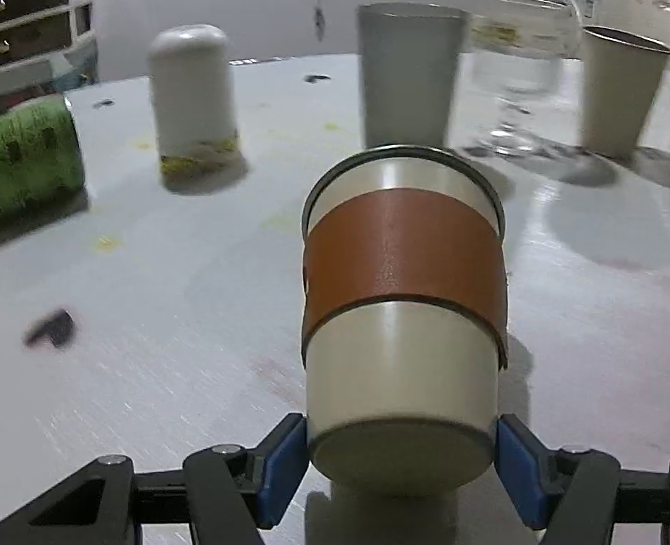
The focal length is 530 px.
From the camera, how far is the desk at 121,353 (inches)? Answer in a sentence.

From the viewpoint of this photo, the desk at 121,353 is 8.9 inches away.

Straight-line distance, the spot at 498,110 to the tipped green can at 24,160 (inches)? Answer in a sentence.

The spot at 498,110 and the tipped green can at 24,160 sit about 16.4 inches from each other.

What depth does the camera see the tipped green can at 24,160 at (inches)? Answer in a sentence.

In camera coordinates, the tipped green can at 24,160 has a depth of 11.1 inches.

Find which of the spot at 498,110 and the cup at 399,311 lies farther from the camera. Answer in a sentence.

When the spot at 498,110 and the cup at 399,311 are compared by camera distance, the farther is the spot at 498,110.

